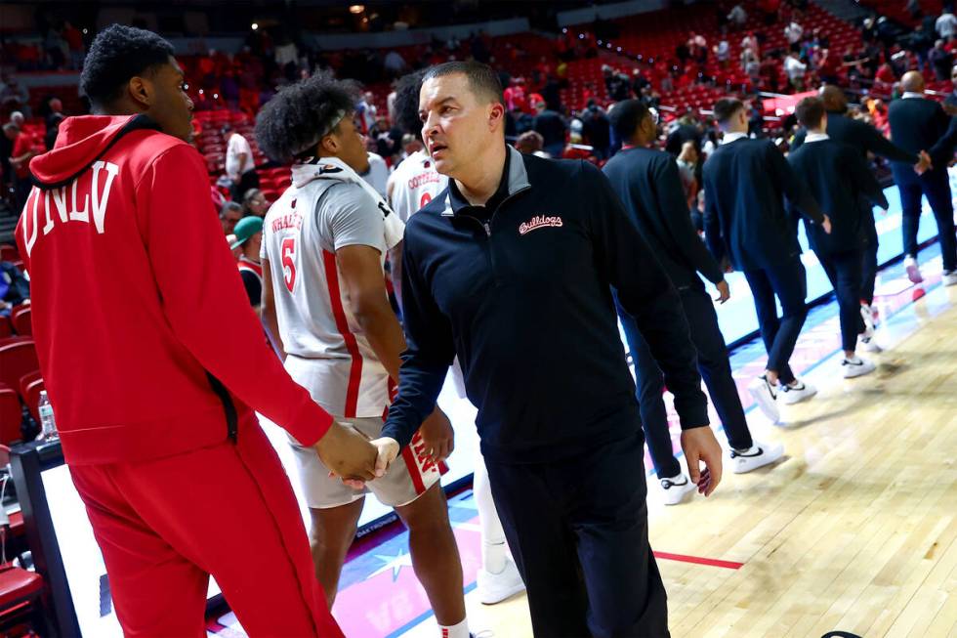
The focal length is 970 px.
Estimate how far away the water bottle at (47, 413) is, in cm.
377.1
